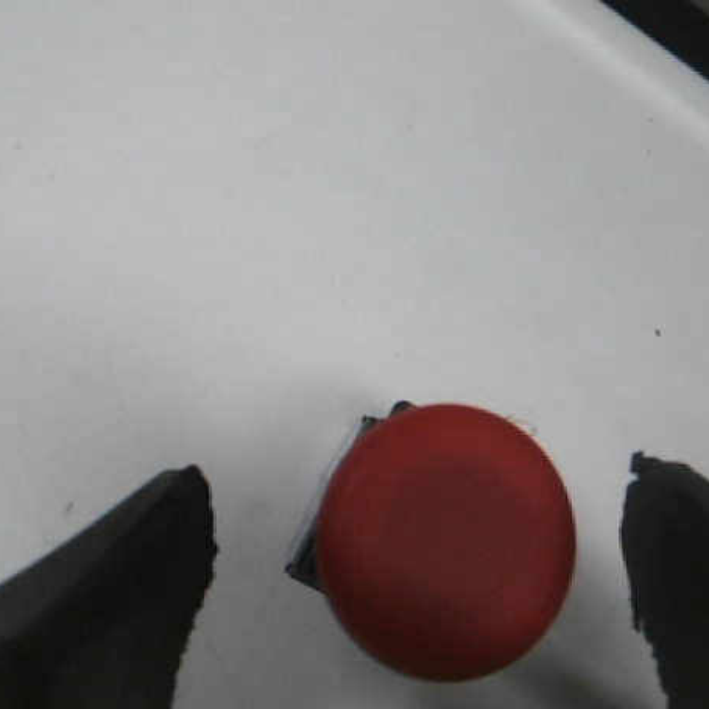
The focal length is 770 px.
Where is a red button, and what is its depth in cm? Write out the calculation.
Location: (444, 536)
Opposite edges: (445, 405), (445, 680)
Span in pixels = 680 - 405 = 275 px
Real span ≈ 3.8 cm
Distance = focal length × real span / span in pixels = 770 × 3.8 / 275 = 10.6 cm
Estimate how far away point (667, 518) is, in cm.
10.4
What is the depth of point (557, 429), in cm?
19.7
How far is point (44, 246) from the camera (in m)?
0.178
